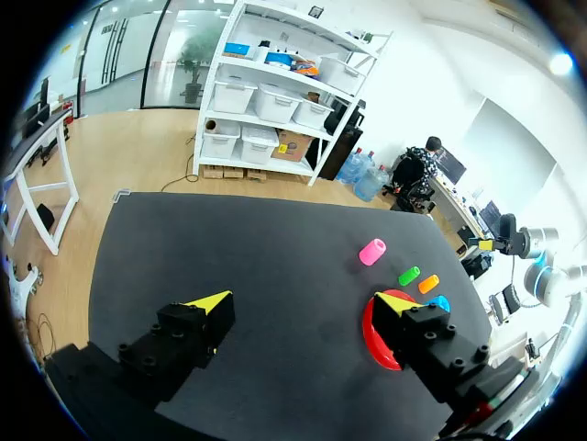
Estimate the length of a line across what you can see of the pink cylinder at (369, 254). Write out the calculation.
Actual size ≈ 6.7 cm
Endpoints: (361, 262), (383, 241)
Size in the image = sqrt((383 - 361)^2 + (262 - 241)^2) = 30 px
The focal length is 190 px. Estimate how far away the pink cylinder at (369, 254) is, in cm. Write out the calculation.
Distance from the camera = focal length * actual size / size in the image = 190 * 6.7 / 30 = 42.4 cm
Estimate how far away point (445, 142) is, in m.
2.51
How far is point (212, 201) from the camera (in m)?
0.34
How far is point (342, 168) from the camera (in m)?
2.16
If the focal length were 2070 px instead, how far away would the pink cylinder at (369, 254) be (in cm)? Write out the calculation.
Distance from the camera = focal length * actual size / size in the image = 2070 * 6.7 / 30 = 462.3 cm
